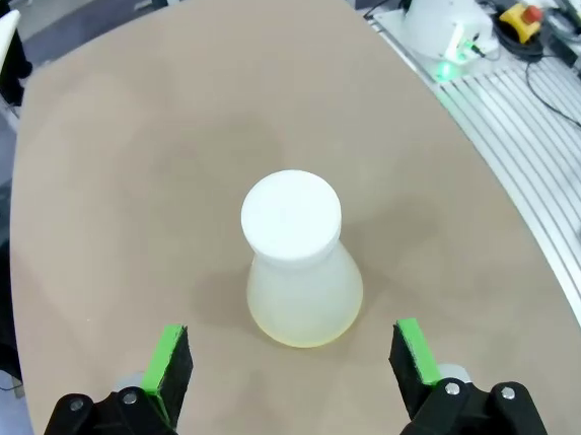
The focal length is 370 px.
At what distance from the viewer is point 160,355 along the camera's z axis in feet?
0.37

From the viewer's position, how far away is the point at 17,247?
0.39m

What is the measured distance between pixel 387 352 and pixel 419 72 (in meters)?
0.53

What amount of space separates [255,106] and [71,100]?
314 mm

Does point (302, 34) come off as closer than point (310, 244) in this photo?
No

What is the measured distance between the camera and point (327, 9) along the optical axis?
52.9cm

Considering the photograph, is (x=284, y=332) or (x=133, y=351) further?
(x=133, y=351)

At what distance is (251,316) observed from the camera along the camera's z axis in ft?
1.07

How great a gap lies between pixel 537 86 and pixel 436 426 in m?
0.79

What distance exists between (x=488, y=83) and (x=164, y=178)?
0.61 meters

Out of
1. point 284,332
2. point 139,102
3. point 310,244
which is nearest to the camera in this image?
point 310,244

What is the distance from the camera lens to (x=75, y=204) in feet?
1.32

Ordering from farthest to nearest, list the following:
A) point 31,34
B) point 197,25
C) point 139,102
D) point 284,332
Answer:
point 31,34
point 197,25
point 139,102
point 284,332

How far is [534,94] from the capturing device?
60.0cm

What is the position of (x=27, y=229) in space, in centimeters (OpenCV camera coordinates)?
(-34.5, 1.3, 39.5)

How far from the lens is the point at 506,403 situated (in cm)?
8.0

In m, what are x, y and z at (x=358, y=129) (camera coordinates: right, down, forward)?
(0.079, -0.103, 0.414)

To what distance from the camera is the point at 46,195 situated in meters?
0.42

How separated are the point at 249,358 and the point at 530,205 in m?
0.49

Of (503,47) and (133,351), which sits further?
(503,47)

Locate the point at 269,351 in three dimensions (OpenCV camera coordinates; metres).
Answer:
(-0.019, 0.119, 0.312)

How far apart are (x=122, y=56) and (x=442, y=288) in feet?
1.90

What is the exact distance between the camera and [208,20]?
542mm
